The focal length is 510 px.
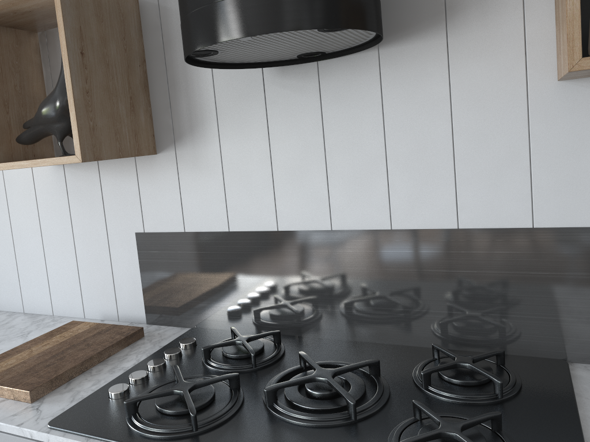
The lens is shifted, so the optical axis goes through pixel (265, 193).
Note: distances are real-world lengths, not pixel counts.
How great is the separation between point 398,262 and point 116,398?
2.37ft

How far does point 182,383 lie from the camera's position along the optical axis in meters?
1.09

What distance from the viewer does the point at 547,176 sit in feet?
3.53

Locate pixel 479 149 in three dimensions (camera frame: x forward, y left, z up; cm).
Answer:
(113, -47, 10)

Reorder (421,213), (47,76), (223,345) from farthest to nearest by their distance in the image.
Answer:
(47,76)
(223,345)
(421,213)

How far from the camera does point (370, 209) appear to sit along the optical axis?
1255mm

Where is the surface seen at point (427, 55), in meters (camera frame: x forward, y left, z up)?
(1.15, -0.36, 0.31)

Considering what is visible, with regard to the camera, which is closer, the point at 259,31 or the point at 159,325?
the point at 259,31

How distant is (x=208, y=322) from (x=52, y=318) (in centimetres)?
64

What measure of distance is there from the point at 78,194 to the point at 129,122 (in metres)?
0.41

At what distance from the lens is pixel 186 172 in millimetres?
1481

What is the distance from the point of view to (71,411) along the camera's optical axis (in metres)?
1.10

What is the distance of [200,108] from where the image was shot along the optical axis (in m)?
1.43

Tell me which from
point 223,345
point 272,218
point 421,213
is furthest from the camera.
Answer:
point 272,218

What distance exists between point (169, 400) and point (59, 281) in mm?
893

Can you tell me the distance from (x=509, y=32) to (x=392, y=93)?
0.27 m

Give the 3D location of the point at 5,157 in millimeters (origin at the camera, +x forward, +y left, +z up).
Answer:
(1540, 787, 108)

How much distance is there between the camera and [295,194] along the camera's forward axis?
1338 mm

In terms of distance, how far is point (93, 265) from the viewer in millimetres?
1696

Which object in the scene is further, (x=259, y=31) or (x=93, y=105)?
(x=93, y=105)

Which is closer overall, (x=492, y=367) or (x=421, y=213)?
(x=492, y=367)

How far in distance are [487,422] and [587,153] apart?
57cm

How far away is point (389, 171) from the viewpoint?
1222mm
